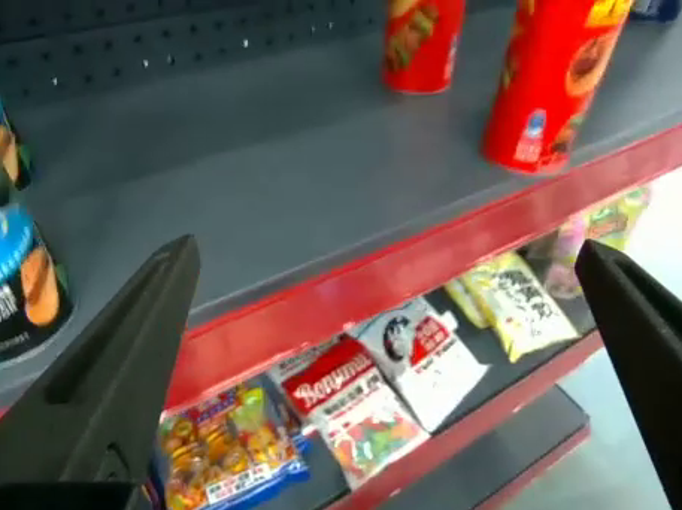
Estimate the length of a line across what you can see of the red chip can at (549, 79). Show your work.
Actual span ≈ 6.0 cm
Opposite edges: (505, 68), (595, 91)
Apparent span = √((595 - 505)² + (91 - 68)²) = 93 px
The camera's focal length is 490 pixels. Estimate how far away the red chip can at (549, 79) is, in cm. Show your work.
Depth = focal length × actual span / apparent span = 490 × 6.0 / 93 = 31.6 cm
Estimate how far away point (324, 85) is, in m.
0.442
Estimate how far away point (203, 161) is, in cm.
35.1
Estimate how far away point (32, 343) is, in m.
0.227
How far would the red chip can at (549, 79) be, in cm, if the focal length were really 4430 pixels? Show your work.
Depth = focal length × actual span / apparent span = 4430 × 6.0 / 93 = 285.8 cm
